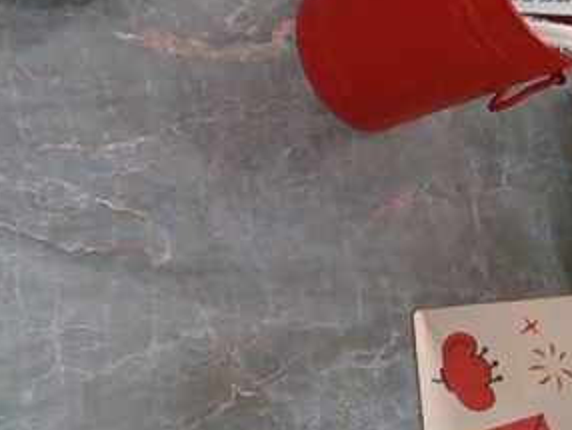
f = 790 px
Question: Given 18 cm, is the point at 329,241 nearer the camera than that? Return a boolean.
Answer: false

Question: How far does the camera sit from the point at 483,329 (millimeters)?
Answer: 406 mm

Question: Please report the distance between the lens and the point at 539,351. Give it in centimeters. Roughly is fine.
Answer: 38 cm

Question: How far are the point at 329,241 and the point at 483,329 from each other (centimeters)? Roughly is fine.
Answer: 8 cm

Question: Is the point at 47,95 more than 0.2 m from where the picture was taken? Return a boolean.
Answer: true

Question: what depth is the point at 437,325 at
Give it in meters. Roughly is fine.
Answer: 0.43 m

